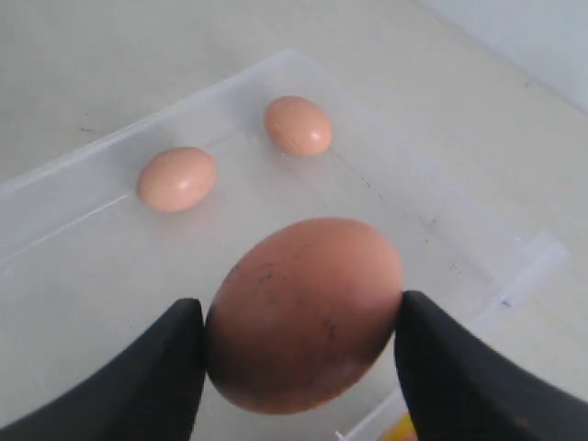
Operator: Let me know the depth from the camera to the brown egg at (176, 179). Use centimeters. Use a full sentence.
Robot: The distance from the camera to the brown egg at (176, 179) is 30.5cm.
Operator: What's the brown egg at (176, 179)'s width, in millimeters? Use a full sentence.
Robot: The breadth of the brown egg at (176, 179) is about 55mm.
